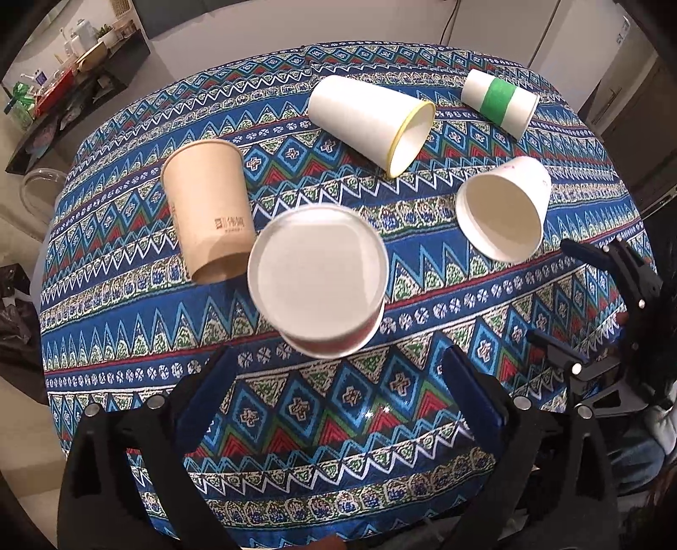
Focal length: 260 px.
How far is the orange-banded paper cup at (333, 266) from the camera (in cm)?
9.7
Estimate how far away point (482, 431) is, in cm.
6.7
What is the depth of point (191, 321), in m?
0.18
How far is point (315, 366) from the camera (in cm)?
17.0
